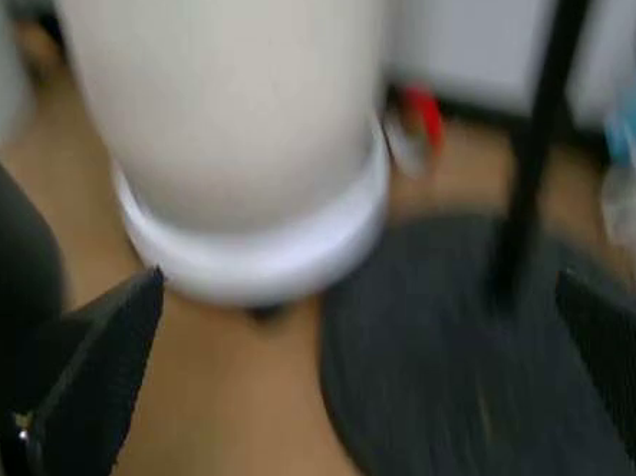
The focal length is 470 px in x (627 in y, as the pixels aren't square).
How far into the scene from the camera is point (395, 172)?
30.59 inches

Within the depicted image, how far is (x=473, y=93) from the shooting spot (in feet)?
3.009

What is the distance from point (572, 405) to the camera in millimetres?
465

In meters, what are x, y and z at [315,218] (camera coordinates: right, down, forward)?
(-0.004, -0.018, 0.593)

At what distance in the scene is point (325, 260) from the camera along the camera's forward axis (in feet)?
1.933

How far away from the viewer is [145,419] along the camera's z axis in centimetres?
52.6

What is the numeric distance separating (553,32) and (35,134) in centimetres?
89.5

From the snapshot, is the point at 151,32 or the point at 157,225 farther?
the point at 157,225

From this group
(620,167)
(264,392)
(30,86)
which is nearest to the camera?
(264,392)

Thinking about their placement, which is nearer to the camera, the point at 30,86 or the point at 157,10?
the point at 157,10

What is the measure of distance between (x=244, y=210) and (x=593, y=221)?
517 millimetres

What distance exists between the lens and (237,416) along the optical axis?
1.713 feet

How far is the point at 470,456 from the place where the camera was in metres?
0.441

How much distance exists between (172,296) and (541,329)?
1.534 feet

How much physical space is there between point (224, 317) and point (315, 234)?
0.146 metres

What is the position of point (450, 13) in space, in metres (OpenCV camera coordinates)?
(0.244, -0.310, 0.879)

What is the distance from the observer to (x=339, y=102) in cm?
53.9

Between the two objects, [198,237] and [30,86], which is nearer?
[198,237]

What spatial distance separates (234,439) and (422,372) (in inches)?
8.41

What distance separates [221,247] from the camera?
0.581m

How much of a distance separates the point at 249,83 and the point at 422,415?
1.012 feet

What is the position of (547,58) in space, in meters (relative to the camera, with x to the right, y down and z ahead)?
(0.207, -0.121, 0.427)

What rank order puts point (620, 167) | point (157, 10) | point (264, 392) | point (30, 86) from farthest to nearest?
point (30, 86), point (620, 167), point (264, 392), point (157, 10)
